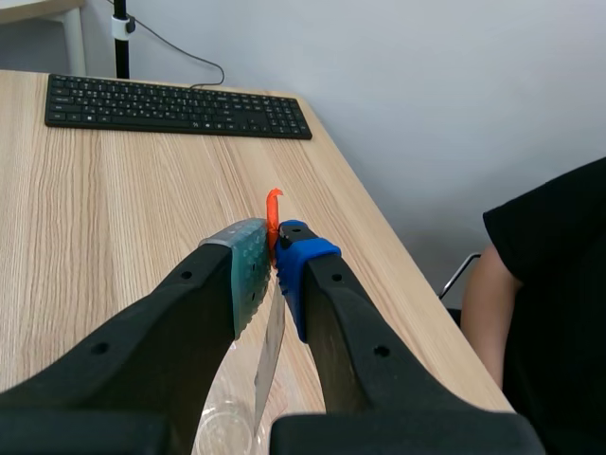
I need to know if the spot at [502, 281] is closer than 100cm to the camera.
yes
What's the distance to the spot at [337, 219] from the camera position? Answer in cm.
56.2cm
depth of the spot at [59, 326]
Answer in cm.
34.3cm
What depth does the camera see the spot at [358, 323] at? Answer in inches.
2.9in
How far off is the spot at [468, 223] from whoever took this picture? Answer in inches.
33.2in
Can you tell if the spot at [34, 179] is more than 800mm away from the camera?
no
